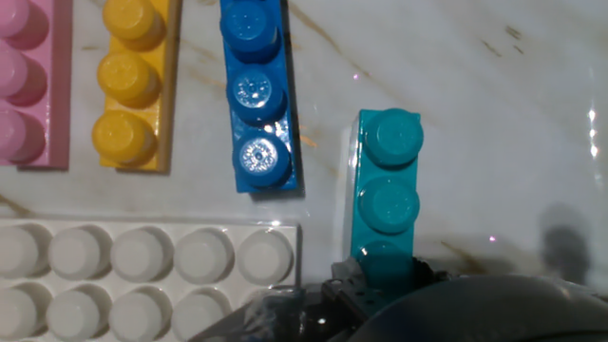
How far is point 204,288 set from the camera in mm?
228

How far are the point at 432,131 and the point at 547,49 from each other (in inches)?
3.34

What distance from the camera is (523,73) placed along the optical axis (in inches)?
10.19

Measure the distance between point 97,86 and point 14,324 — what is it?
0.450 ft

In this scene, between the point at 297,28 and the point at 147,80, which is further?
the point at 297,28

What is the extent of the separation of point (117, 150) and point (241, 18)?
3.61 inches

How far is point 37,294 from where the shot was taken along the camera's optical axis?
22.6 centimetres

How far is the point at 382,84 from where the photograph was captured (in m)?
0.259

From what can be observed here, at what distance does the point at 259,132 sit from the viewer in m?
0.206

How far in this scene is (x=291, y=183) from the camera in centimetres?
21.9

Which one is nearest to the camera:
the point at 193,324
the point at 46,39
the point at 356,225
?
the point at 356,225

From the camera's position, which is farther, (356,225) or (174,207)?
(174,207)

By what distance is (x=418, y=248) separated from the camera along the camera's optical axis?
0.256 m

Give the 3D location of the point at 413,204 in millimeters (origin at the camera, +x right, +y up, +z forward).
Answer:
(44, -13, 185)

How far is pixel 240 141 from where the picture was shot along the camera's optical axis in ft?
0.671

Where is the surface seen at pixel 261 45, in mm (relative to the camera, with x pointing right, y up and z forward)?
(-23, 62, 206)

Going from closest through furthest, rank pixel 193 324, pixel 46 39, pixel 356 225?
pixel 356 225 → pixel 193 324 → pixel 46 39

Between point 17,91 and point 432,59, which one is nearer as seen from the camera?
point 17,91

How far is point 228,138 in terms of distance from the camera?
10.18 inches

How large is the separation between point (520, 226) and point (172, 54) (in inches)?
9.00

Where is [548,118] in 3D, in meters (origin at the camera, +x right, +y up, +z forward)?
(0.142, 0.033, 0.258)

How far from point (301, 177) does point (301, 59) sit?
2.81 inches

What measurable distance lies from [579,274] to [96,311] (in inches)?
10.61
